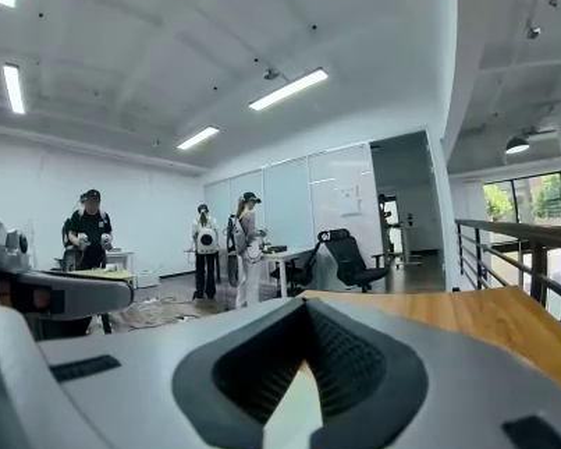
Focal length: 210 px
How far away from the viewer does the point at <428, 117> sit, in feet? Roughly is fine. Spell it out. seven feet
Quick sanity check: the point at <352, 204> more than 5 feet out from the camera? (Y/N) Y
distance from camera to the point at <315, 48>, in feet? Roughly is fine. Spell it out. eight feet
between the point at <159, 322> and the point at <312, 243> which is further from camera the point at <312, 243>
